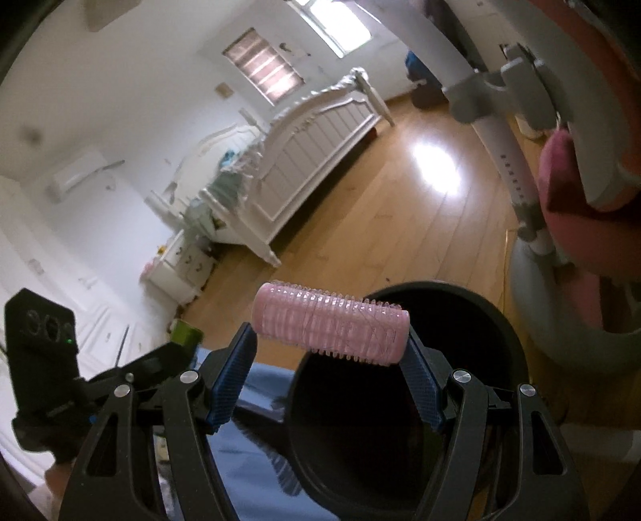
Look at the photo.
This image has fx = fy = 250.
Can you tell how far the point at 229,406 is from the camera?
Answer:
~0.08 m
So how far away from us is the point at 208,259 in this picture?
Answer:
~2.73 m
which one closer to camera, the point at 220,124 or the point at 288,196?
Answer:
the point at 288,196
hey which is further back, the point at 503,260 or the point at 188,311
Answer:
the point at 188,311
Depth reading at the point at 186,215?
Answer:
~2.90 m
